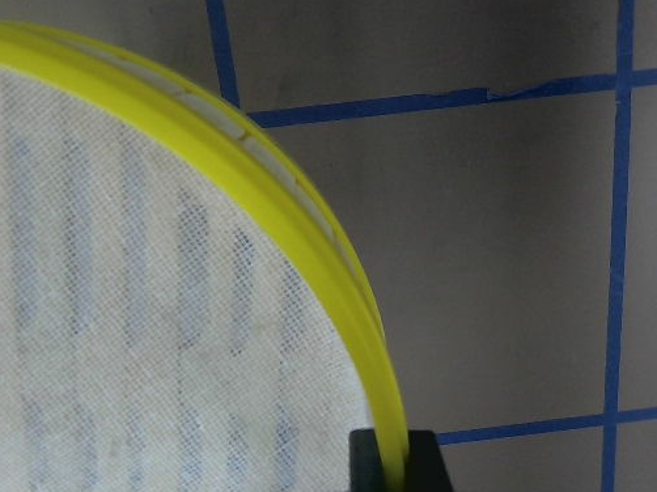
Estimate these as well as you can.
Camera distance of the point at <123, 155>, in millimeters? Digits only.
148
What's the depth to the point at <490, 414>, in millimeters? Digits only.
427
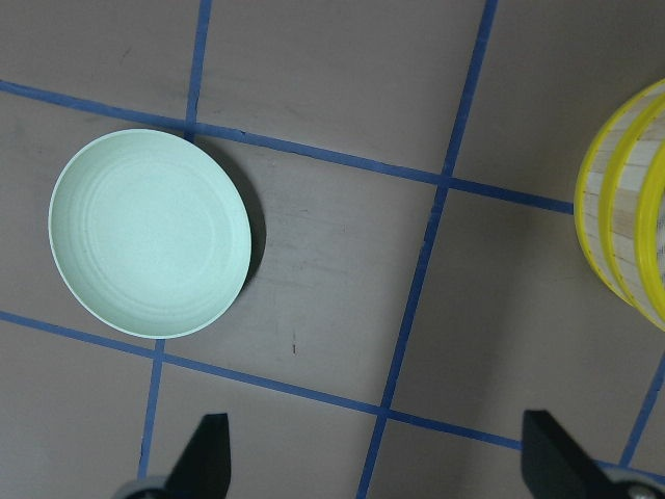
Camera distance of the point at <20, 184>, in millimeters? Digits only.
482
What's the depth to the point at <358, 187>, in millimeters? Digits only.
445
